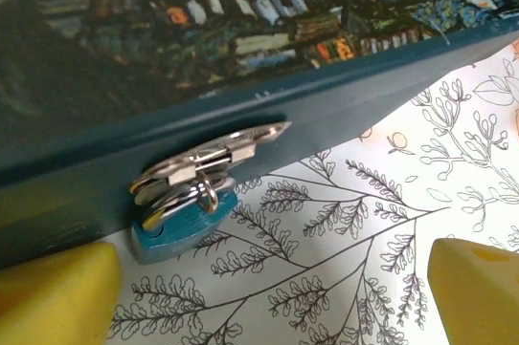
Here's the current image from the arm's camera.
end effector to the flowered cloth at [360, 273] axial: 2 cm
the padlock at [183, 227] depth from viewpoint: 9 cm
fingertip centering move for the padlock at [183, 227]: Left: 2 cm; up: 1 cm
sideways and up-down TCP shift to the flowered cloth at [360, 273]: Right: 3 cm; down: 3 cm
